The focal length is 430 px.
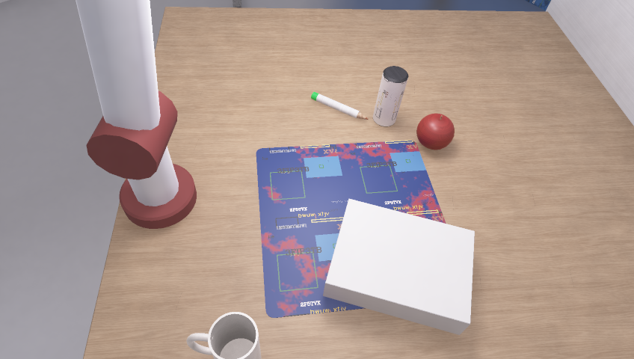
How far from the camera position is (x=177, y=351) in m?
0.647

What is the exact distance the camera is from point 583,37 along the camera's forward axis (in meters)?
1.188

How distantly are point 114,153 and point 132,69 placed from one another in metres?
0.154

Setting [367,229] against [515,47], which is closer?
[367,229]

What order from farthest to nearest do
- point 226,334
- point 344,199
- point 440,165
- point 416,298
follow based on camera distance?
point 440,165, point 344,199, point 416,298, point 226,334

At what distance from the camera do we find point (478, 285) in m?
0.748

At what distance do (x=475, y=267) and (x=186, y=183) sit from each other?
0.550 m

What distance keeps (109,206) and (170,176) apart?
1.234 meters

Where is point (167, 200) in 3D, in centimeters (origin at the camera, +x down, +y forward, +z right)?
(3.8, 76.5, -26.8)

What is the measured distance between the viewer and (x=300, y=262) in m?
0.750

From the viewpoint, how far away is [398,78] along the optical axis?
0.870 metres

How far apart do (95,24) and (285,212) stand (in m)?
0.452

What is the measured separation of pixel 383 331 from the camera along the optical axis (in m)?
0.687

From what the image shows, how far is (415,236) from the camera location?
29.04 inches

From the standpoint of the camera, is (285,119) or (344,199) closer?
(344,199)

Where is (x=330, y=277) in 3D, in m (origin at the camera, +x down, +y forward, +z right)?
(0.156, 0.680, 0.022)

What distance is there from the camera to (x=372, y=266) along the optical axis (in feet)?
2.288
